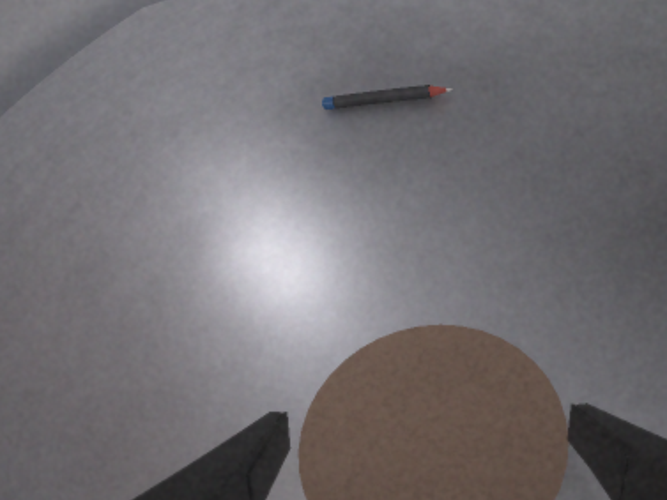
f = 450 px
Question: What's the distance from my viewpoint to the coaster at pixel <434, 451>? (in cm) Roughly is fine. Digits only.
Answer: 15

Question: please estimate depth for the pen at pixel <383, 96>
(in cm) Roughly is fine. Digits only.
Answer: 31

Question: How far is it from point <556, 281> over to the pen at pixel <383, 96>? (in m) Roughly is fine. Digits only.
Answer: 0.19

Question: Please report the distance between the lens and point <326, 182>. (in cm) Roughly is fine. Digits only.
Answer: 27

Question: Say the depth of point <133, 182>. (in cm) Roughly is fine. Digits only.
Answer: 36

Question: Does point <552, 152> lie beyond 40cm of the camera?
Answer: Nope

